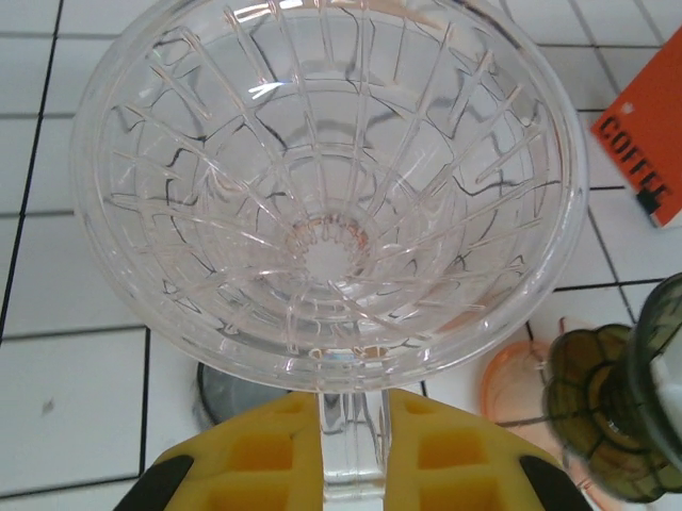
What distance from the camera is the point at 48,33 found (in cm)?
40.9

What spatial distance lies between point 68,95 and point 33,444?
0.976 feet

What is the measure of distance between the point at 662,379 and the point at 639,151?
32.4 centimetres

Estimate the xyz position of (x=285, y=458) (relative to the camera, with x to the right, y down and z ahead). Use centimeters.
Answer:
(-0.9, 3.2, 6.7)

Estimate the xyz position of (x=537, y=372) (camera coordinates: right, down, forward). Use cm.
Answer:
(15.7, 9.0, 33.2)

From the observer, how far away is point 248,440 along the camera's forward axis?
71 millimetres

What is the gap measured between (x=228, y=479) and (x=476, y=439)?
0.040 m

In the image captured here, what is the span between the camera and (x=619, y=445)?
0.224 m

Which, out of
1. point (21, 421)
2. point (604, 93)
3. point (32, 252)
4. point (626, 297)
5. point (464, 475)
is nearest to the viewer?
point (464, 475)

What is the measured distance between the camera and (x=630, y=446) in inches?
8.86

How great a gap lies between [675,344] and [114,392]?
0.319 m

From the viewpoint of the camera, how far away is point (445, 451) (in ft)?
0.234

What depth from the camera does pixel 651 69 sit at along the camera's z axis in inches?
14.47

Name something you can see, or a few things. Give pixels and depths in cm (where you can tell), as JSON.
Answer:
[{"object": "dark green glass stand", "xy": [607, 426]}, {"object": "pink saucer", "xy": [509, 385], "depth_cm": 32.5}, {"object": "clear ribbed glass dripper", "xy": [320, 213]}]

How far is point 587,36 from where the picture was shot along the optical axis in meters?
0.513

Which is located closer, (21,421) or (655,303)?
(655,303)

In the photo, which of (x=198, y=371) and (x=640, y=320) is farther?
(x=198, y=371)

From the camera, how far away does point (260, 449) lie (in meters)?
0.072
